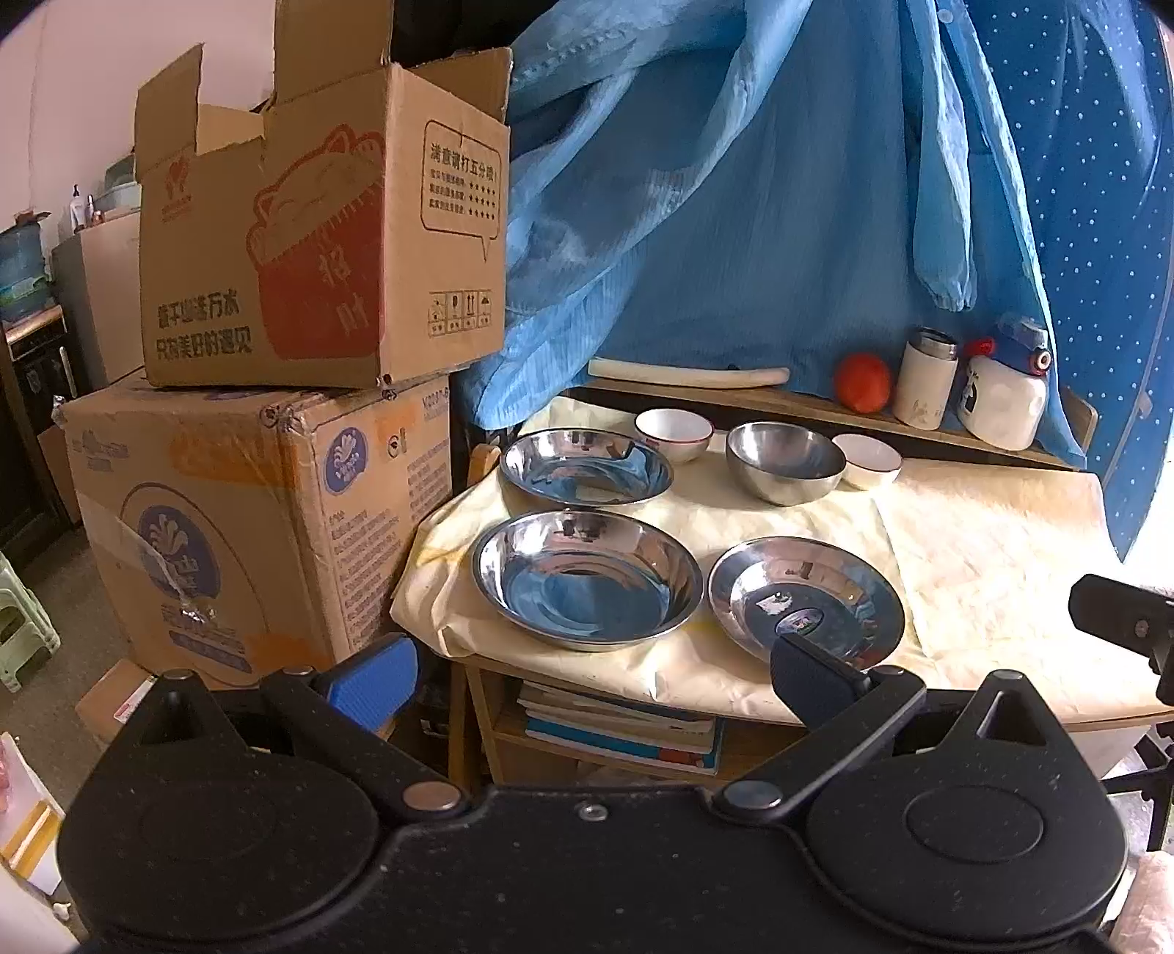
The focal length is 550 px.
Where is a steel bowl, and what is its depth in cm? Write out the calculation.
Pixel: (593, 581)
Edge pixels: (475, 580), (702, 580)
Apparent span = 702 − 475 = 227 px
Real span ≈ 16.3 cm
Depth = focal length × real span / apparent span = 550 × 16.3 / 227 = 39.5 cm
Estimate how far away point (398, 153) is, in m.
0.248
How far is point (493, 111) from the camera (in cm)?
36.5
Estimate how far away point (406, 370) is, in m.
0.307
